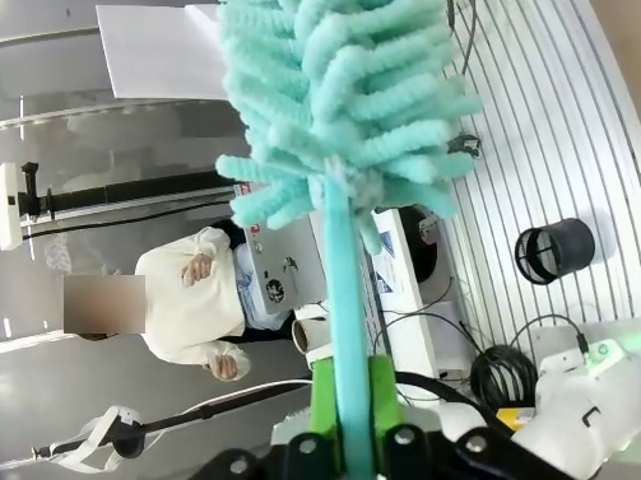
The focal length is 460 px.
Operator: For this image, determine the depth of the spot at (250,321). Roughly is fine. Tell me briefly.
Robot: The spot at (250,321) has a depth from the camera of 184 centimeters.
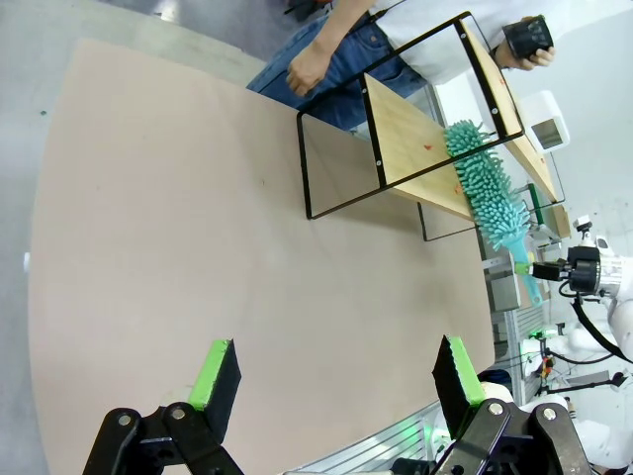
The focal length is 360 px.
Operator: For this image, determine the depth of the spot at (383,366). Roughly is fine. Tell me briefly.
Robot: The spot at (383,366) has a depth from the camera of 64 centimeters.
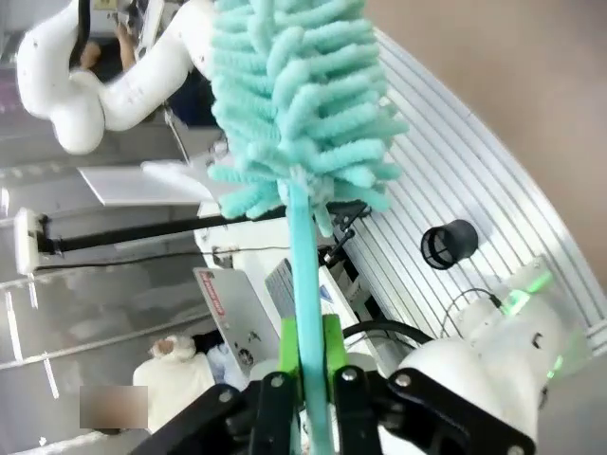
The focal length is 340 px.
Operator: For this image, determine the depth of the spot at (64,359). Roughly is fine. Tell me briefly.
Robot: The spot at (64,359) has a depth from the camera of 185 centimeters.
